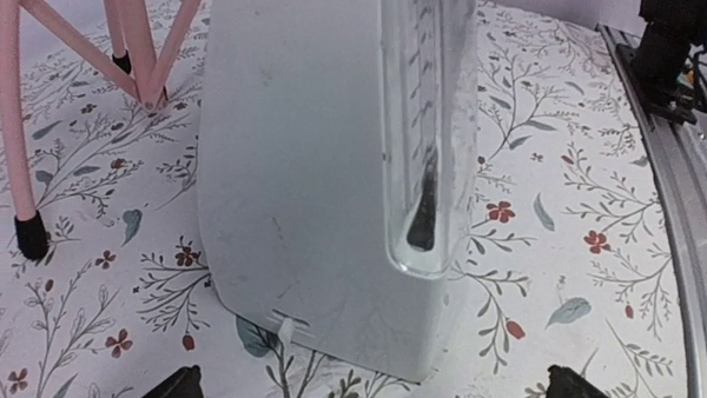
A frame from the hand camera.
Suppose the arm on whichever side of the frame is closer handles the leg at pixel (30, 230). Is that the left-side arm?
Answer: Yes
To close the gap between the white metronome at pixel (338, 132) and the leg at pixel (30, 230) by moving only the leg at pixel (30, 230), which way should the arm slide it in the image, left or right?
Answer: Right
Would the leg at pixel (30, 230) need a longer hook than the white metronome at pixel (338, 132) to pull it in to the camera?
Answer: Yes
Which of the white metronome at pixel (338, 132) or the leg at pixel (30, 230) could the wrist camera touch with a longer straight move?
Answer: The leg
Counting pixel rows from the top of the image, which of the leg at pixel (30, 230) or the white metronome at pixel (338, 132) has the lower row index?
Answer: The white metronome
